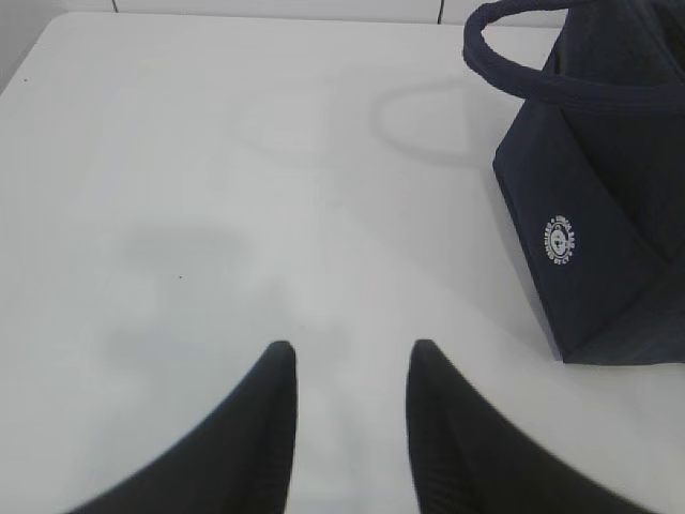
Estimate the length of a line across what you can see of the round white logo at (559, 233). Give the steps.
Actual span ~ 2.6 cm
Edge pixels: (559, 215), (559, 265)
Span in pixels = 265 - 215 = 50 px
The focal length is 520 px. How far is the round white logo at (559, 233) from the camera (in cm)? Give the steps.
Depth = focal length * actual span / span in pixels = 520 * 2.6 / 50 = 27.0 cm
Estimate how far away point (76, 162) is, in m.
0.379
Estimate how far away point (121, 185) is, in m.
0.366
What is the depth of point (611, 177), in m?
0.236
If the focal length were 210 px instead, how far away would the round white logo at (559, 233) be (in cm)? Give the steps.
Depth = focal length * actual span / span in pixels = 210 * 2.6 / 50 = 10.9 cm
